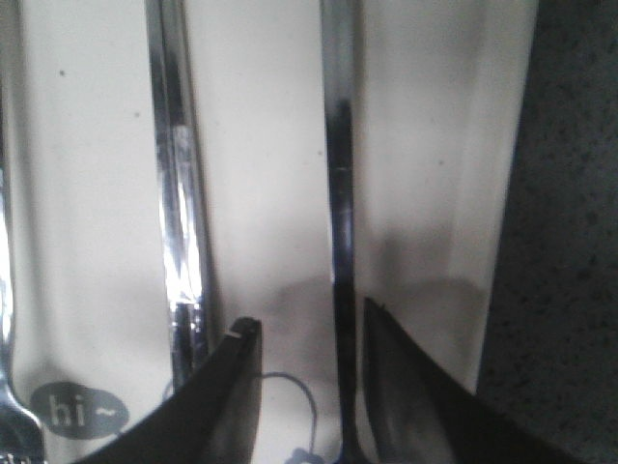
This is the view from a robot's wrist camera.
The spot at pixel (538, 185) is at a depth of 12.6 centimeters.
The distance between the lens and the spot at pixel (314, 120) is 12.9 centimeters.
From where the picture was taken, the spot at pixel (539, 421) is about 13.4 centimeters away.
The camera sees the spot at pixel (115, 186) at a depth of 13.8 centimeters.
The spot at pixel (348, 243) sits 13.1 centimeters from the camera.
